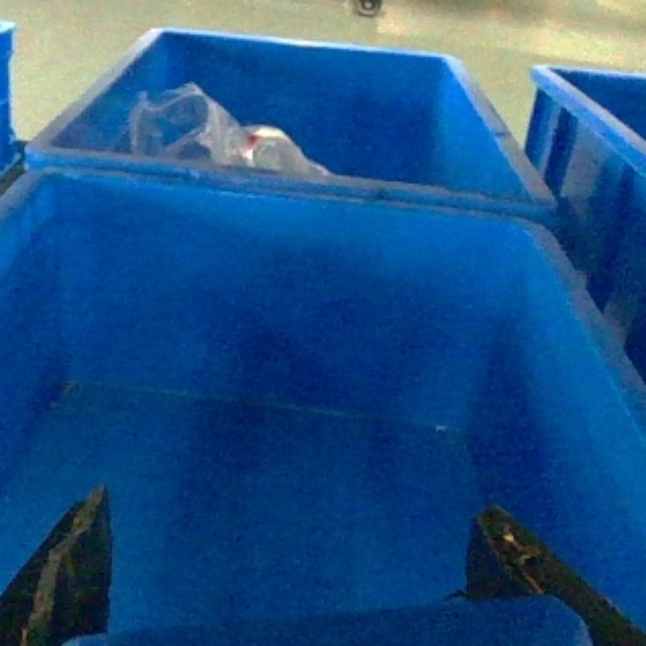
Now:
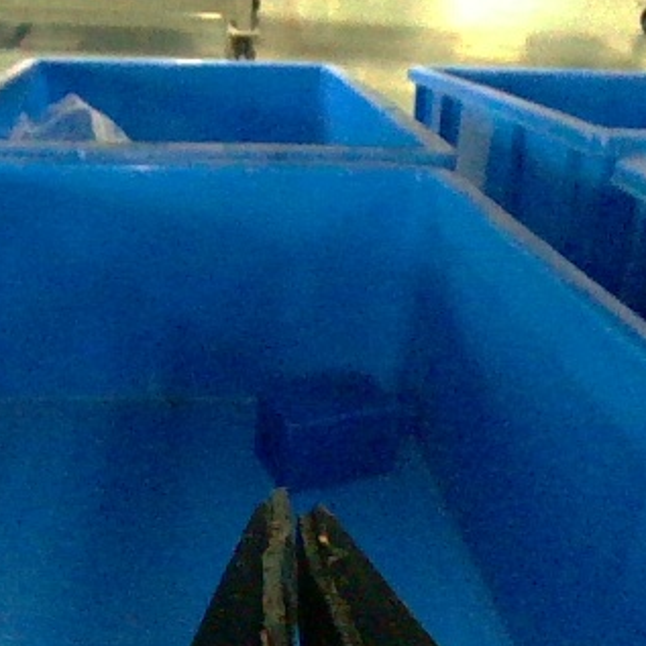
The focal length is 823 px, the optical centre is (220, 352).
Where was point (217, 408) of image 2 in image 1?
[294, 416]
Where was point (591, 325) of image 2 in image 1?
[635, 441]
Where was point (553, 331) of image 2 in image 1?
[603, 431]
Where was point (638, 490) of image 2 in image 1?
out of view
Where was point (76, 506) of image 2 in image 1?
[159, 499]
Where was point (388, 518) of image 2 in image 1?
[436, 549]
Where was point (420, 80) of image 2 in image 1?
[542, 84]
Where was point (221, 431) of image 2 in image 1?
[295, 440]
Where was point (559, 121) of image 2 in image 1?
out of view
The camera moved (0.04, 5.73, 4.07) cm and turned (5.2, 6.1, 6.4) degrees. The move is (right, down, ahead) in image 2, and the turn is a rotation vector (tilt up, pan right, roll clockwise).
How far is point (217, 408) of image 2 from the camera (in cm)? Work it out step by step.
Match in image 1: (294, 416)
Lens distortion: small
With the camera's turn undone = (294, 416) rotated by (-5.2, -6.1, -6.4) degrees = (218, 488)
Shift in y = 488 - 408 = 80 px
Pixels from centre = 488 - 352 = 136 px
Depth = (focal length * move down - pixels from centre * move ahead) / shift = (823 * 5.73 - 136 * 4.07) / 80 = (4715.79 - 553.52) / 80 = 4162.27 / 80 = 52.0 cm
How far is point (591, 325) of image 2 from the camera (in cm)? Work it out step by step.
Match in image 1: (635, 441)
Lens distortion: small
With the camera's turn undone = (635, 441) rotated by (-5.2, -6.1, -6.4) degrees = (545, 471)
Shift in y = 471 - 325 = 146 px
Pixels from centre = 471 - 352 = 119 px
Depth = (focal length * move down - pixels from centre * move ahead) / shift = (823 * 5.73 - 119 * 4.07) / 146 = (4715.79 - 484.33) / 146 = 4231.46 / 146 = 29.0 cm
